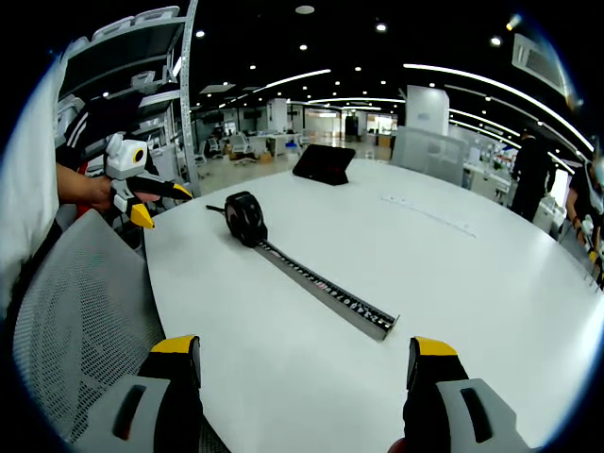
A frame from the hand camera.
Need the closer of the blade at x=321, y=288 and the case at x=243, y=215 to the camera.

The blade

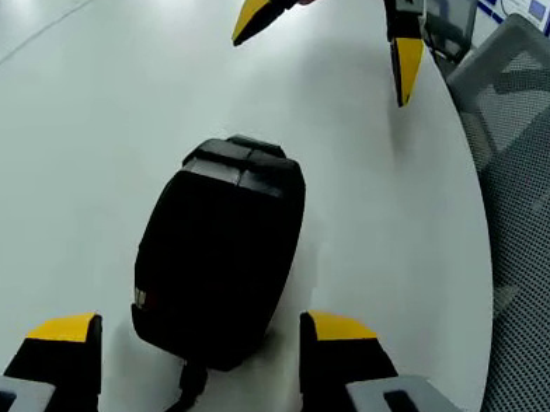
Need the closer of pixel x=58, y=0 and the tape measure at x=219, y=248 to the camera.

The tape measure at x=219, y=248

